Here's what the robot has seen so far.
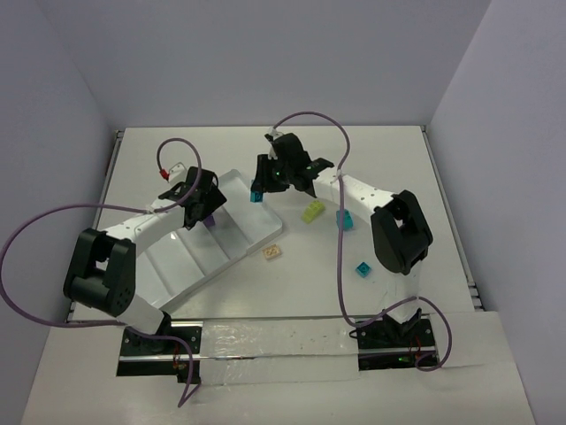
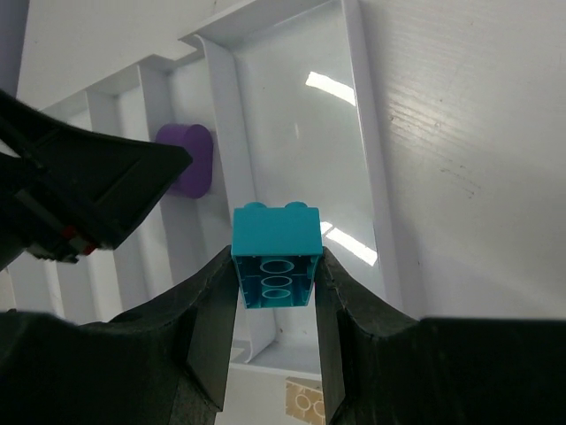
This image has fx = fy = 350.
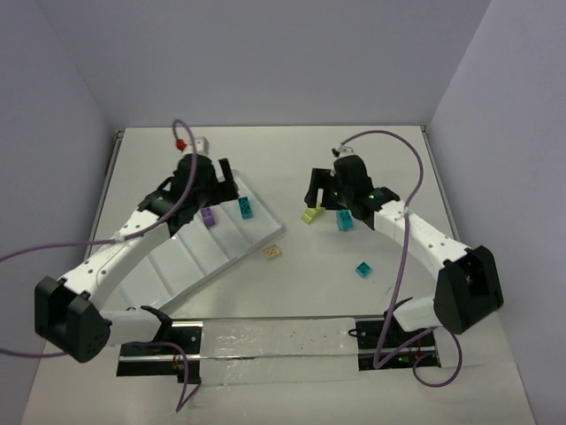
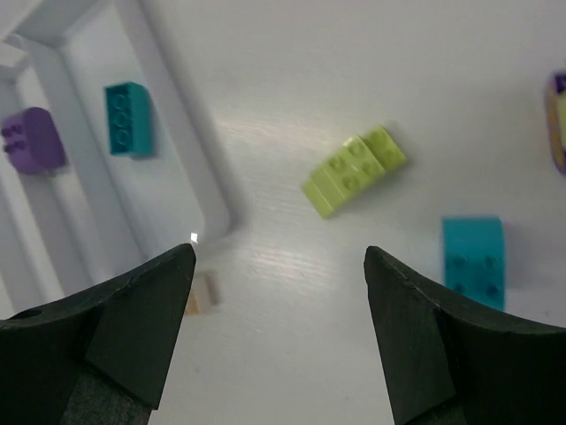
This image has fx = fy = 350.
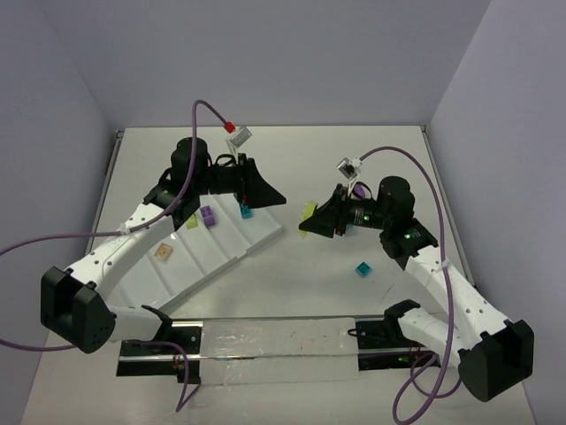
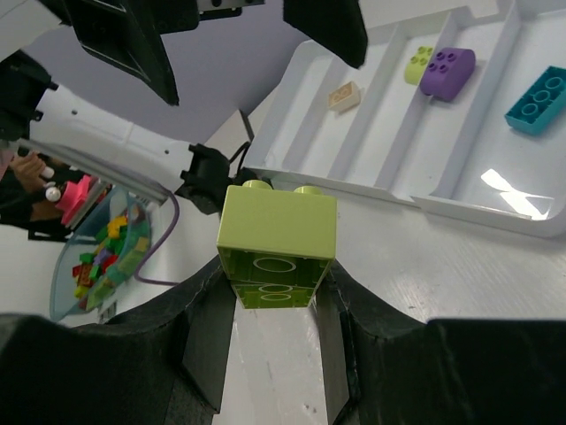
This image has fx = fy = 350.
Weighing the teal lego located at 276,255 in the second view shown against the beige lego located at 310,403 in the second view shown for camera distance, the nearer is the teal lego.
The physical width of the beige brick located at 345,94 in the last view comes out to 55 mm.
